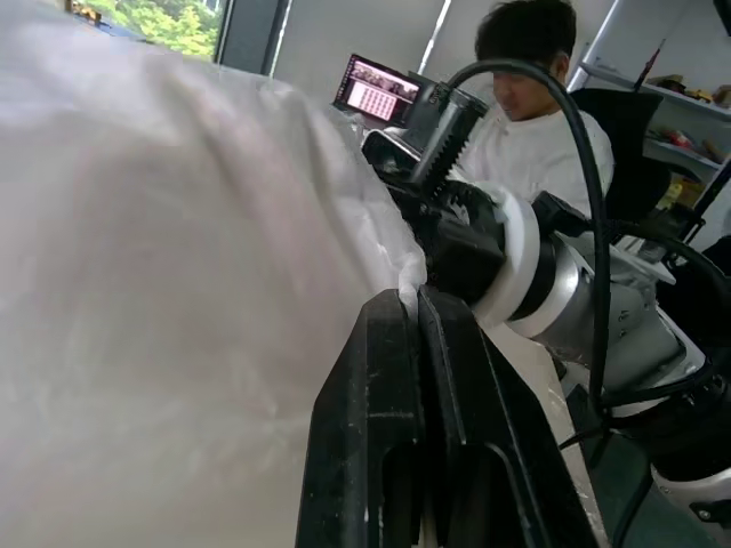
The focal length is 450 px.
What's the depth of pixel 531,158 in this frame?
Around 94.0cm
Check the photo: how much farther is pixel 567,252 than pixel 455,428?
Around 14.6cm
Where along the depth axis is pixel 358,279, counting from the camera?
Around 11.7cm
Tell me how far into the scene pixel 556,304 sits, measured from the camera.
Around 20.2cm
i need the depth for pixel 663,274
Around 22.1cm
